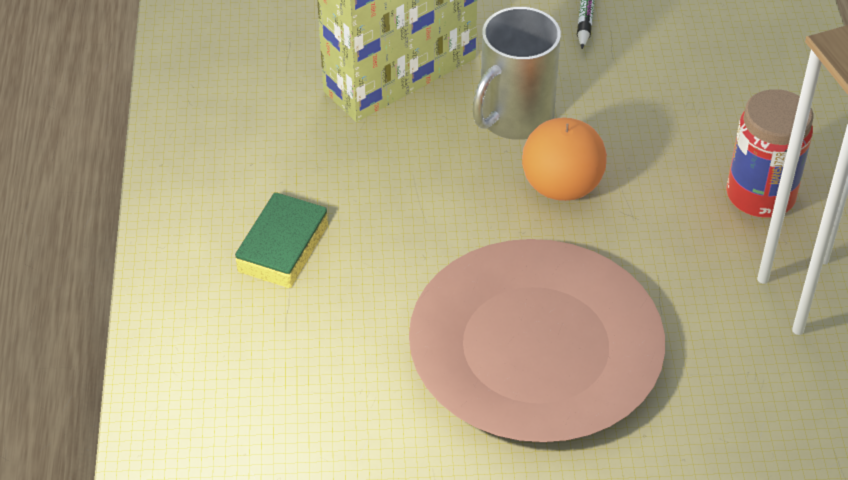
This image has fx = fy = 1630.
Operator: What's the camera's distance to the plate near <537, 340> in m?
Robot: approx. 1.53 m
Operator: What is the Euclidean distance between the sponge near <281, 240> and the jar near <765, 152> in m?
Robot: approx. 0.47 m
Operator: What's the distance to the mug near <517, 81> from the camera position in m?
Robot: approx. 1.65 m
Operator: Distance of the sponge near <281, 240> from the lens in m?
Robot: approx. 1.58 m
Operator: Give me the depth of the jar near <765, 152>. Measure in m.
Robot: approx. 1.56 m
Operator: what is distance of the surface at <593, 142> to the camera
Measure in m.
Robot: approx. 1.61 m
